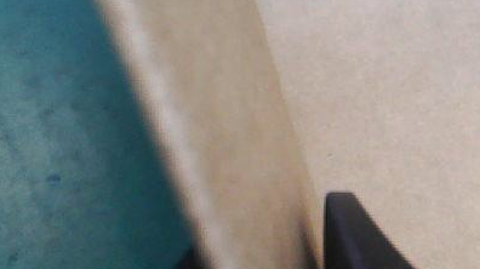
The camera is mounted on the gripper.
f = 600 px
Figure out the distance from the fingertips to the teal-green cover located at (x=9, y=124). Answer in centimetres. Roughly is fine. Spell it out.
Ten centimetres

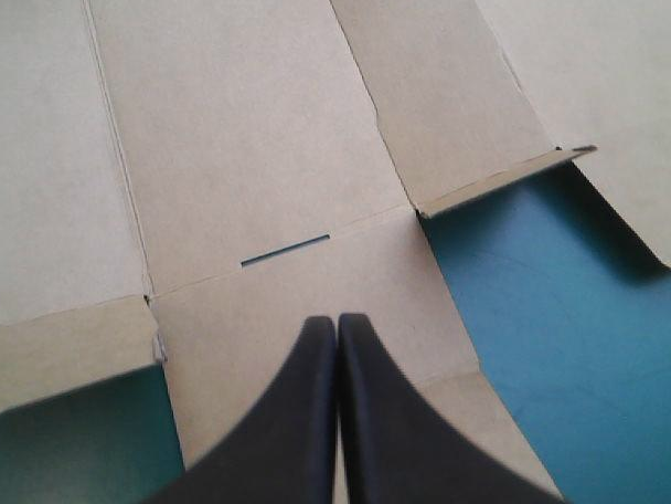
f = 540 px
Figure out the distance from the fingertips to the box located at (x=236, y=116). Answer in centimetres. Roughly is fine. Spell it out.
Twenty-eight centimetres

